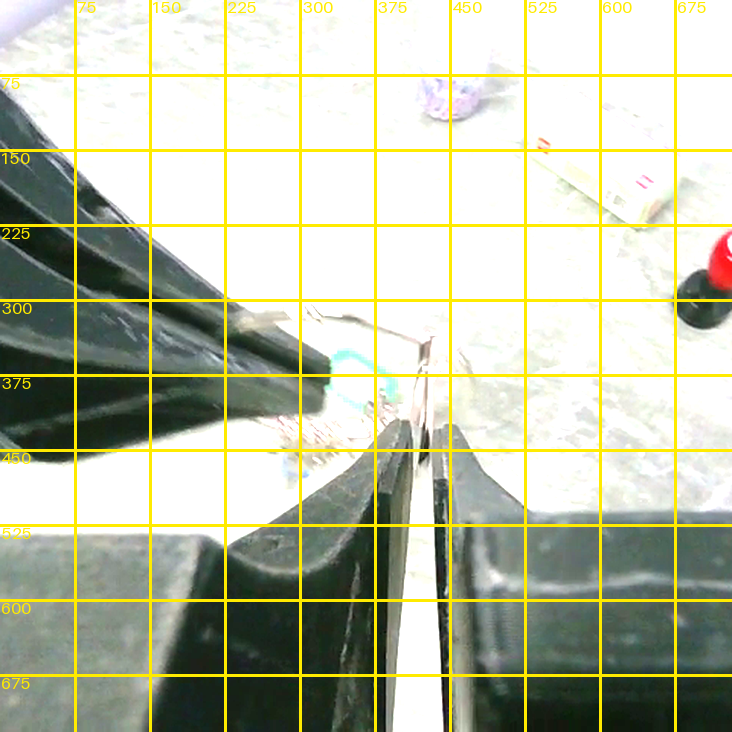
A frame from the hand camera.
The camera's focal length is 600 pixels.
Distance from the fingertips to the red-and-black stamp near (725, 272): 313 millimetres.
